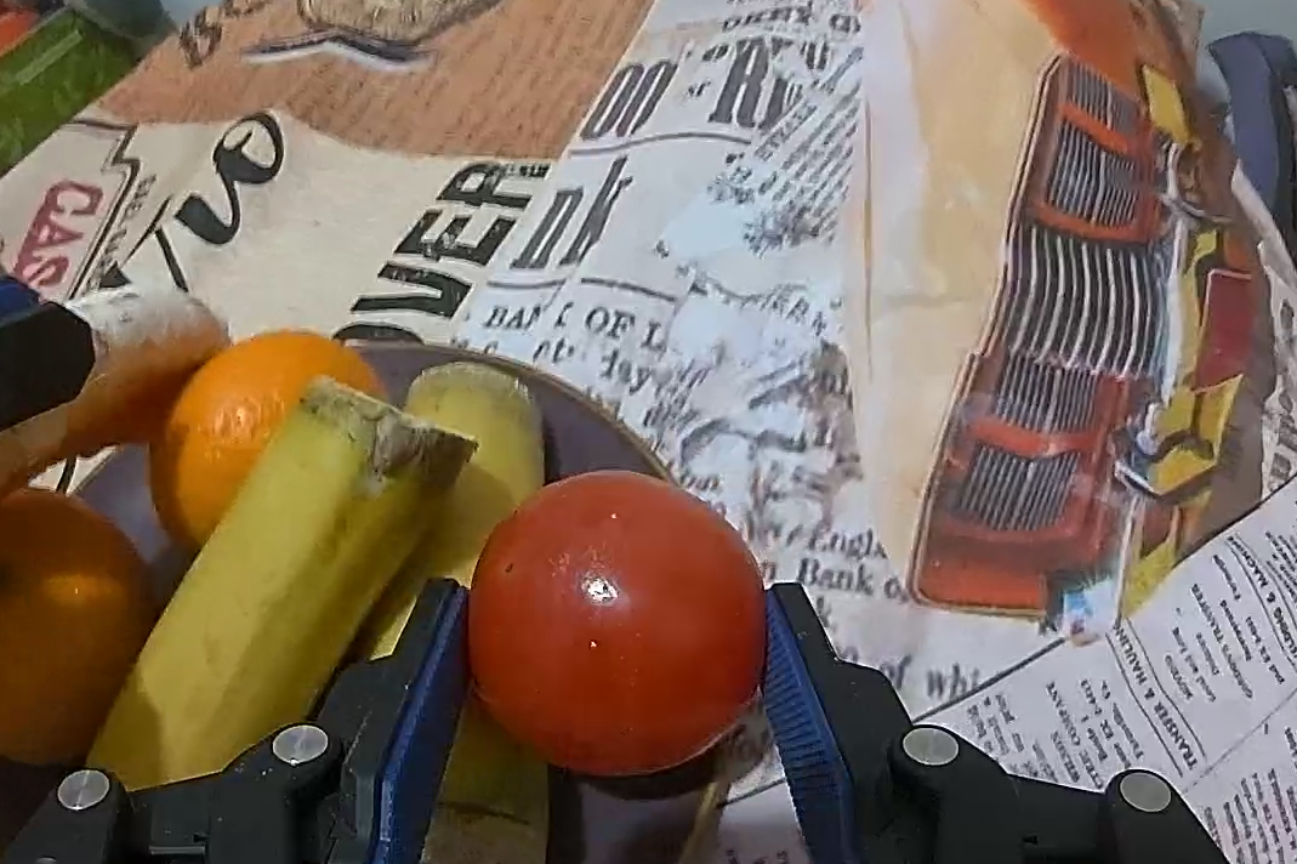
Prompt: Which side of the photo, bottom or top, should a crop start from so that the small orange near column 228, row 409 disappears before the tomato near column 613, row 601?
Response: top

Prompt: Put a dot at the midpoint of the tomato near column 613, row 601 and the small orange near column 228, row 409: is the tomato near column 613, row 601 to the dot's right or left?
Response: right

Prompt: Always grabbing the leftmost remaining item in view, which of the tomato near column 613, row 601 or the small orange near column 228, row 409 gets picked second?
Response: the tomato

